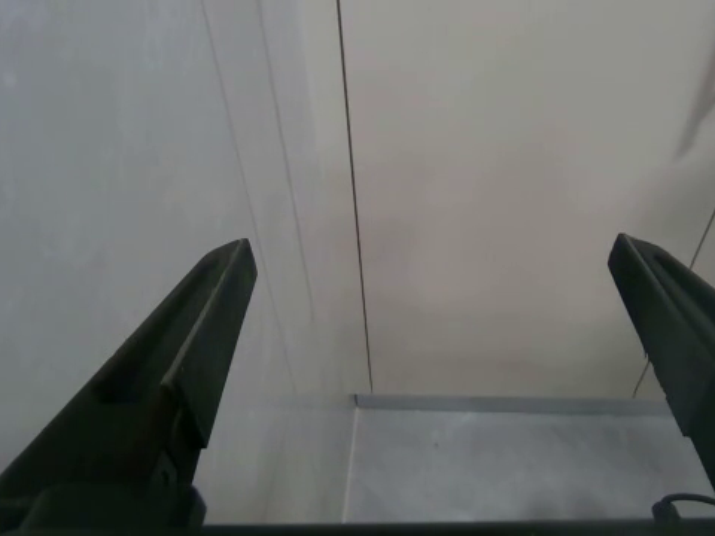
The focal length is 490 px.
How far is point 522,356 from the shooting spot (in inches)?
25.20

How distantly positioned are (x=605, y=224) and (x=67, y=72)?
0.504m

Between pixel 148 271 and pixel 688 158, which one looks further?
pixel 688 158

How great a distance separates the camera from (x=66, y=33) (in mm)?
142

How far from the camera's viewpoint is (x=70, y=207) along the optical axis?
148mm

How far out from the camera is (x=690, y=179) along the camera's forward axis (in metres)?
0.467

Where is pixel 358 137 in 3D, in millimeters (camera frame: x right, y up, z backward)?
(1, 126, -471)

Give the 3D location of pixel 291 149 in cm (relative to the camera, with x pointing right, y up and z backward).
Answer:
(-5.0, 9.0, -37.7)

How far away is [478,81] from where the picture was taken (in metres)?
0.428

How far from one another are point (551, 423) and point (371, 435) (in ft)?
0.973

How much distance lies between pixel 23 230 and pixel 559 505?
759 millimetres

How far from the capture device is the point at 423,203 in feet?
1.668

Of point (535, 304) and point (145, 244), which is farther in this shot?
point (535, 304)

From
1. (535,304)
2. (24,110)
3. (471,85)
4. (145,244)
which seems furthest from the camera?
(535,304)

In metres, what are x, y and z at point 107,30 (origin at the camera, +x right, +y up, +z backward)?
(-0.079, 0.075, -0.161)

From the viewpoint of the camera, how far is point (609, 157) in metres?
0.461

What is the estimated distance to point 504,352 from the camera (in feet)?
2.086

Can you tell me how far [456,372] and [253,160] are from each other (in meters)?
0.473

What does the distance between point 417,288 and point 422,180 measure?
0.141 metres

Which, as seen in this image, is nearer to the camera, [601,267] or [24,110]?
[24,110]

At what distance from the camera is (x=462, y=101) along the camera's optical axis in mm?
441

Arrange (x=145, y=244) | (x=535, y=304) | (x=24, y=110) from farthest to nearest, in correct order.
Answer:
(x=535, y=304)
(x=145, y=244)
(x=24, y=110)

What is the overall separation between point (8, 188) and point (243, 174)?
0.503ft
